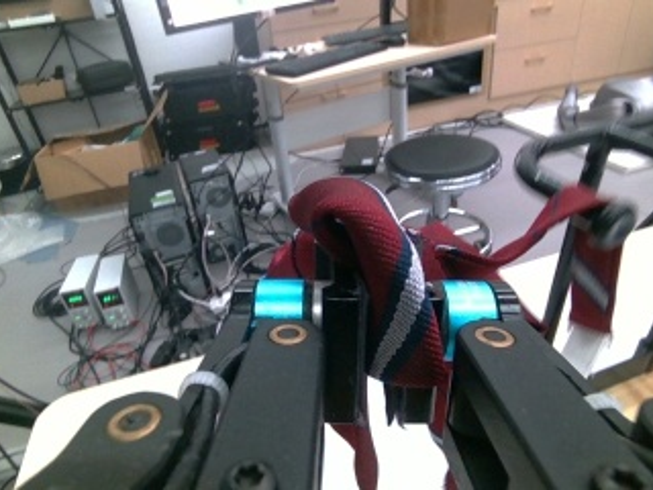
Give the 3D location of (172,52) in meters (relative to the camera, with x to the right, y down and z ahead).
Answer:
(-0.907, -1.136, 2.586)

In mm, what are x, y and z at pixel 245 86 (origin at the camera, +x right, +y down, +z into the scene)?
(-458, -899, 2508)

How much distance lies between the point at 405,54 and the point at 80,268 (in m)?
1.260

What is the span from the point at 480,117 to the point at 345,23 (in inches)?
41.01

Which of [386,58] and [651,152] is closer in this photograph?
[651,152]

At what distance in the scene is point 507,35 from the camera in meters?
2.555

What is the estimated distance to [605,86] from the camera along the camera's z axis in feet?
7.211

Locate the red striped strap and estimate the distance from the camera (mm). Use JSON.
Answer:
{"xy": [398, 297], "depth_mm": 80}

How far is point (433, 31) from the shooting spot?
4.644 ft

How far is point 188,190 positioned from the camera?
4.786 feet

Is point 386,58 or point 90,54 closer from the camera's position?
point 386,58

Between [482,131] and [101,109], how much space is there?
7.316 feet

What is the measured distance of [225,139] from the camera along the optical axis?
2.623 metres

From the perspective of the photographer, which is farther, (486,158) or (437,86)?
(437,86)

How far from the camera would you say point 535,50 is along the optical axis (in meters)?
2.651

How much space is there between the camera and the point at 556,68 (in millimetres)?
2752

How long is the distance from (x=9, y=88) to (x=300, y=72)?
6.783 ft

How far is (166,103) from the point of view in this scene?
2.429 meters
